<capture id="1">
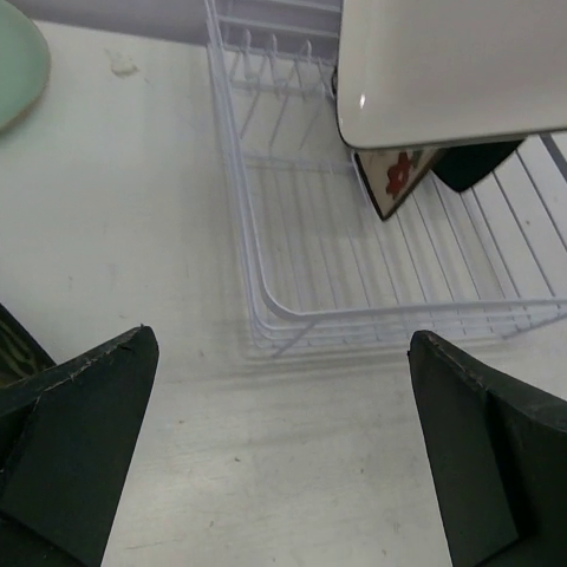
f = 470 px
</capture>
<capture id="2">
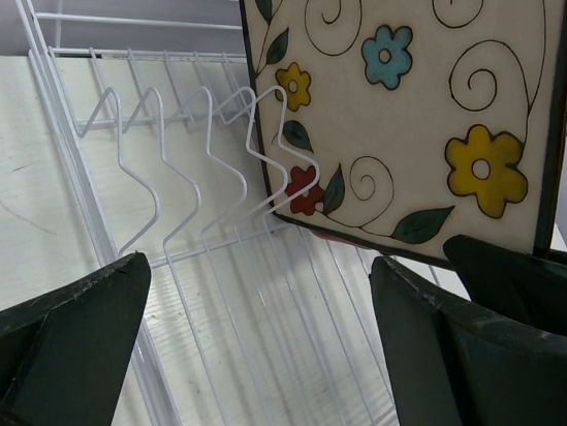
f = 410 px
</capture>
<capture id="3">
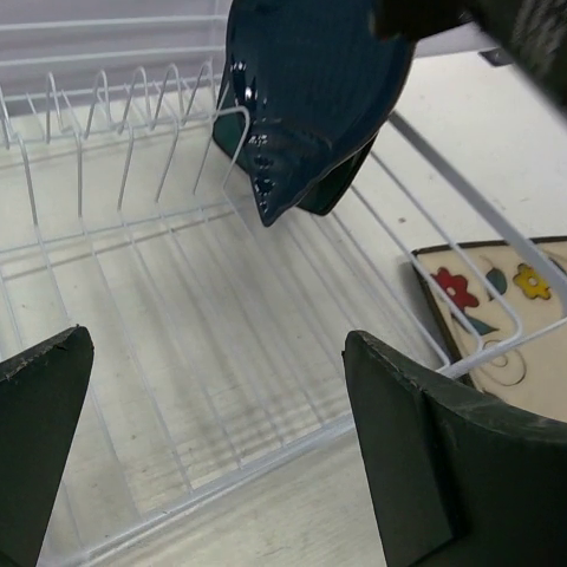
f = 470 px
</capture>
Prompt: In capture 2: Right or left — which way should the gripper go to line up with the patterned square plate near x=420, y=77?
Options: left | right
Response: right

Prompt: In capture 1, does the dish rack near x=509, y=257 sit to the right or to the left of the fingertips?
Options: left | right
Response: right

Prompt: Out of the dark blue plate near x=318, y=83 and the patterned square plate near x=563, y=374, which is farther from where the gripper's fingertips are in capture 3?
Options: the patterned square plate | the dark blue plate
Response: the patterned square plate

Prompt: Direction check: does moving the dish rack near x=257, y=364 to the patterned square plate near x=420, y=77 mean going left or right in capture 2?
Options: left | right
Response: right

